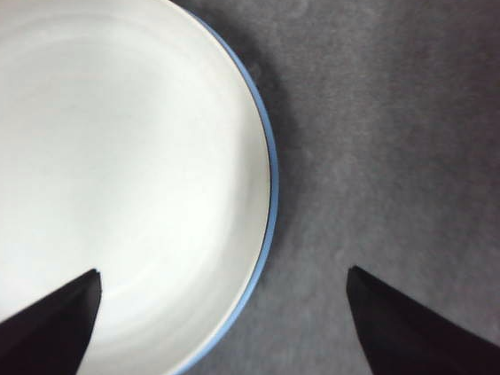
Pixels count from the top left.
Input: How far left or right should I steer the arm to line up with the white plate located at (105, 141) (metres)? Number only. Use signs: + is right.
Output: -0.065
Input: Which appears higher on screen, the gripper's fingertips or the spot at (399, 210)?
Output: the spot at (399, 210)
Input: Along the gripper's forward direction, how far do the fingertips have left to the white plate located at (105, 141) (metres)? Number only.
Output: 0.109
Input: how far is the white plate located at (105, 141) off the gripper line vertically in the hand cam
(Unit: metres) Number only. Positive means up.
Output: 0.015
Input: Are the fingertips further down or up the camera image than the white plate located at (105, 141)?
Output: down
